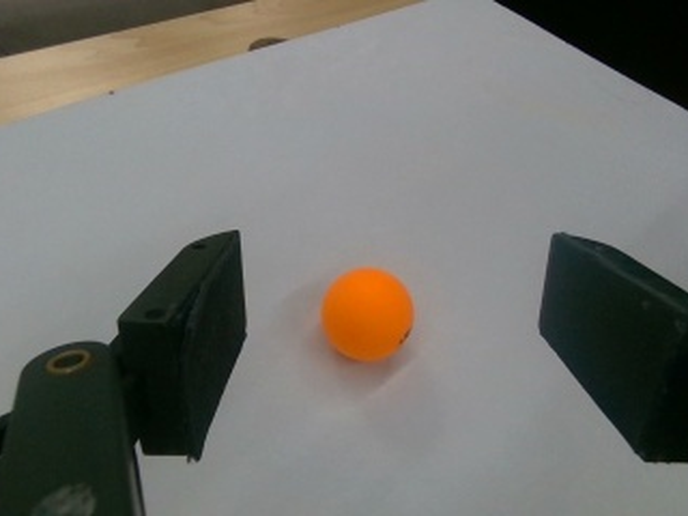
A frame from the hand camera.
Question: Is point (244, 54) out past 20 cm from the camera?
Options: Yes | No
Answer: Yes

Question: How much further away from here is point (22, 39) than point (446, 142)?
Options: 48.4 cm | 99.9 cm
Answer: 99.9 cm

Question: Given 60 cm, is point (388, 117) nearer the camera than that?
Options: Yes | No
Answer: Yes

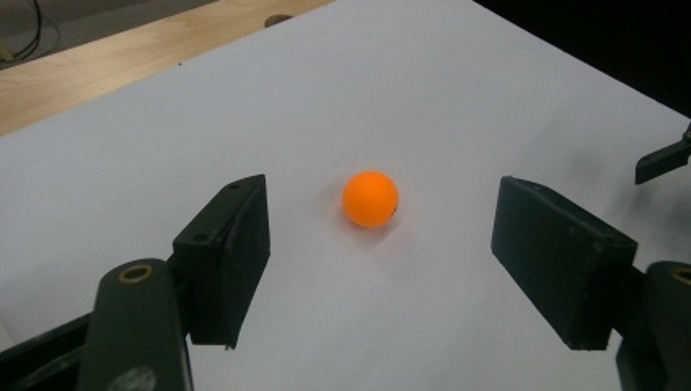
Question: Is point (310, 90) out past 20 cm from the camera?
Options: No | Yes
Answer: Yes

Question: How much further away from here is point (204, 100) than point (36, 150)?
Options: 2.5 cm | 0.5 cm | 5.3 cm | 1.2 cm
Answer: 5.3 cm

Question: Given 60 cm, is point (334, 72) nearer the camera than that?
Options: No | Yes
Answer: Yes

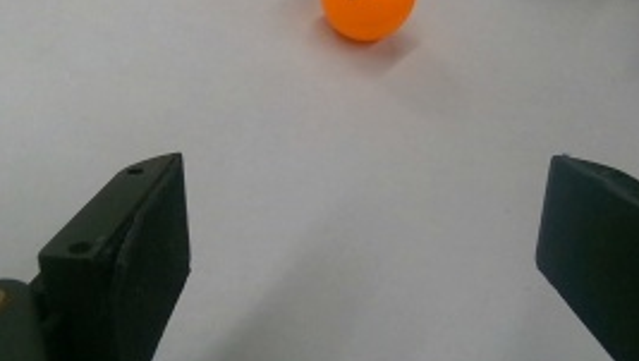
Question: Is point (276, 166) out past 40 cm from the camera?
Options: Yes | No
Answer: No

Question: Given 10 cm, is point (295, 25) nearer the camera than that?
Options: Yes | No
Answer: No

